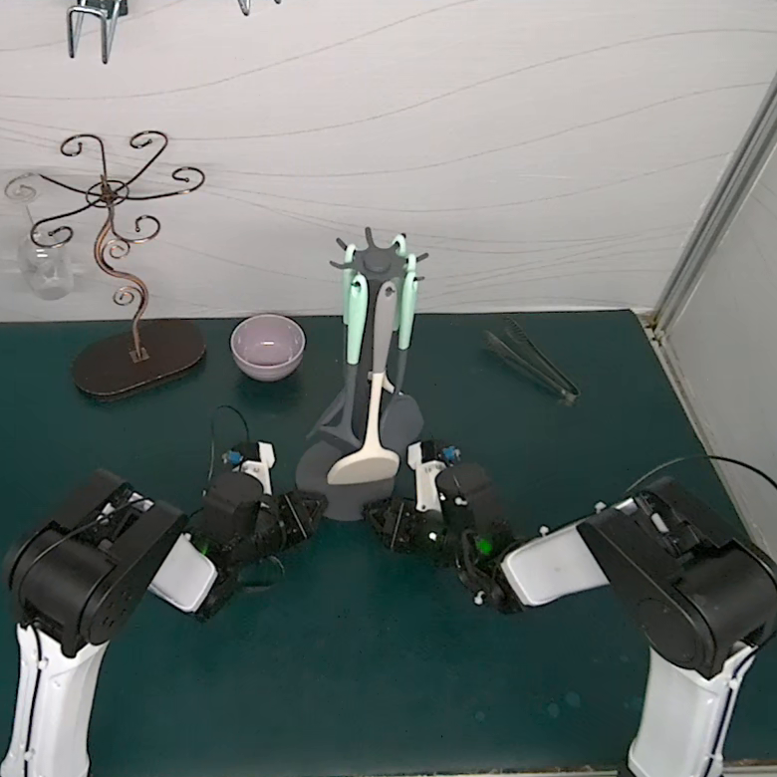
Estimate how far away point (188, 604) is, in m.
0.741
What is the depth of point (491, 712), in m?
0.842
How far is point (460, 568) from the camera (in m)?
0.796
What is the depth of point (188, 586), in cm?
72.9
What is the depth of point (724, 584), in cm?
52.4
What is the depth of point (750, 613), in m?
0.522
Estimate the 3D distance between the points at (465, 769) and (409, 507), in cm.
29.1
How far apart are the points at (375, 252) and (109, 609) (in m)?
0.426
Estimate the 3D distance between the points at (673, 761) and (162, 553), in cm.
46.5
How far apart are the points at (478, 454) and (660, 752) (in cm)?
36.7
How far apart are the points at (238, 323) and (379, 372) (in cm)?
41.0
